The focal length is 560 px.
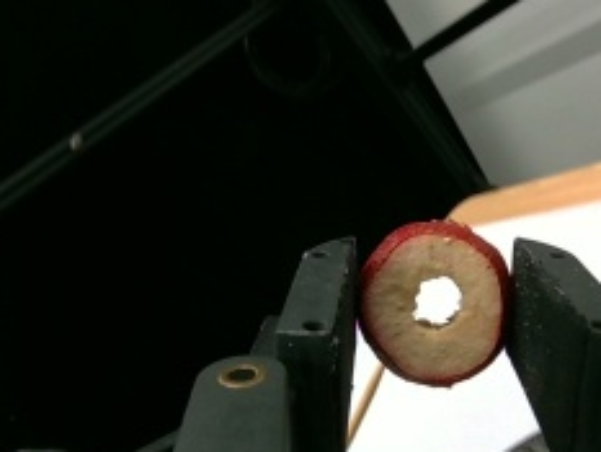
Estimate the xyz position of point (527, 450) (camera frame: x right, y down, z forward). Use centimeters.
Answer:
(10.5, 10.4, 24.0)

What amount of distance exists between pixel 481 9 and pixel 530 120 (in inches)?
21.49

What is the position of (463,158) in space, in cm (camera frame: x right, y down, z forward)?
(48.3, -19.8, 161.4)

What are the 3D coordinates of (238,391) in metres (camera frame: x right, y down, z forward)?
(-0.007, 0.020, 0.069)

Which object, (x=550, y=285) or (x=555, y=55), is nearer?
(x=550, y=285)

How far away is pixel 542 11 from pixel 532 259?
1.610 metres

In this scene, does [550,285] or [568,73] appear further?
[568,73]

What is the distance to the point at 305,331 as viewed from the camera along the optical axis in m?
0.076

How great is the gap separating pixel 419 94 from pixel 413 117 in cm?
8.9

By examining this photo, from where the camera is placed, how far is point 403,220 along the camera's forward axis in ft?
5.473

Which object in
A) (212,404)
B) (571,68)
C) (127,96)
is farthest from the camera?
(571,68)

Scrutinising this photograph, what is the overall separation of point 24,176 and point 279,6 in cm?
76.0

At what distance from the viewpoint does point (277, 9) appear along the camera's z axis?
153.2 centimetres

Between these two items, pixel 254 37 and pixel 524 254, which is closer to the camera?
pixel 524 254

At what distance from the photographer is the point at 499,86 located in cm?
167.1

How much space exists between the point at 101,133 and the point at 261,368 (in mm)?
1291

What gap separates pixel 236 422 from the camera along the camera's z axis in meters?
0.063

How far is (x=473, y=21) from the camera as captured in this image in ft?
4.154

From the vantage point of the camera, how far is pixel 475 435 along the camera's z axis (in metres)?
0.307

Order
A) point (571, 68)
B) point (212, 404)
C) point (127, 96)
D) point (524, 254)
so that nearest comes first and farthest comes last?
1. point (212, 404)
2. point (524, 254)
3. point (127, 96)
4. point (571, 68)

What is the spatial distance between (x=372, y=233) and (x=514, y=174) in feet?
1.891

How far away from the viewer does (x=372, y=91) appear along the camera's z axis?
61.08 inches

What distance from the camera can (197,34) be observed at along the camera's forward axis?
4.750ft
